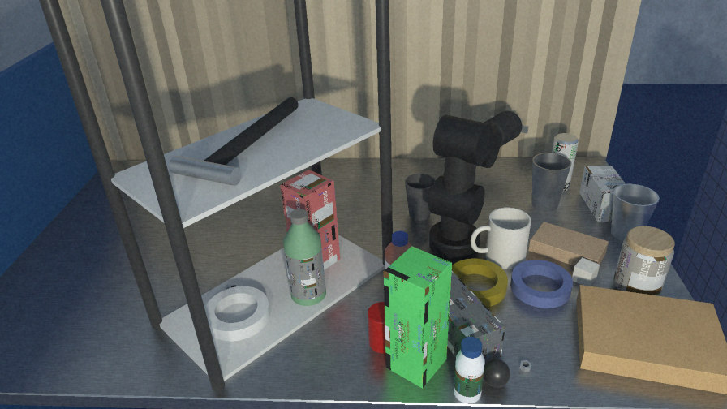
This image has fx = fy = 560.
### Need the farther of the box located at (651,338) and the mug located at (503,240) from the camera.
My answer is the mug.

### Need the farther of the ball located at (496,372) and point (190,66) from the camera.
My answer is point (190,66).

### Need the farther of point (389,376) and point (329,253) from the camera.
My answer is point (329,253).

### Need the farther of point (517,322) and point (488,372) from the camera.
My answer is point (517,322).

